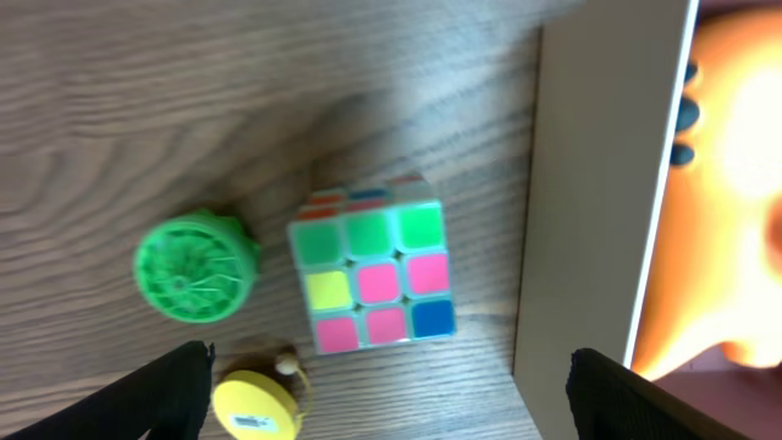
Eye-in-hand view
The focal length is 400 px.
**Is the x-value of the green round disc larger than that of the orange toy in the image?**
no

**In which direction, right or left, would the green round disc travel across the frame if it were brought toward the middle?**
right

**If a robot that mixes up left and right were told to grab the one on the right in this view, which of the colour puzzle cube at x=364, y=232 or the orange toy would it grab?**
the colour puzzle cube

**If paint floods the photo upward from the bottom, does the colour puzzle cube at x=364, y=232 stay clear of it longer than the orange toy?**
yes

